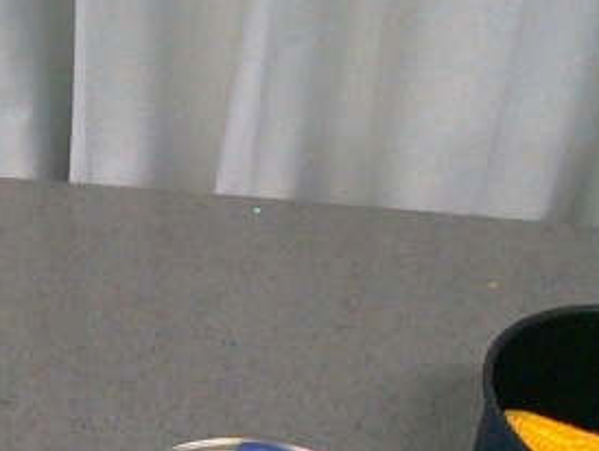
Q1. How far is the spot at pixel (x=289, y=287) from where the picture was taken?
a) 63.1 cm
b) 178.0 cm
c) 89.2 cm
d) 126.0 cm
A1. a)

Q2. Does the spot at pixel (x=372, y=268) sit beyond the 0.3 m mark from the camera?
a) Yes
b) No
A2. a)

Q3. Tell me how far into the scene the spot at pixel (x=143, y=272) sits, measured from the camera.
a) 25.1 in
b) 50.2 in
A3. a)

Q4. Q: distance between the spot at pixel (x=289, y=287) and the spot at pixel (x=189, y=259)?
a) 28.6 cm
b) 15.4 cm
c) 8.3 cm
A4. c)

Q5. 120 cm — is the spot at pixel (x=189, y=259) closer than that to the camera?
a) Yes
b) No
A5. a)

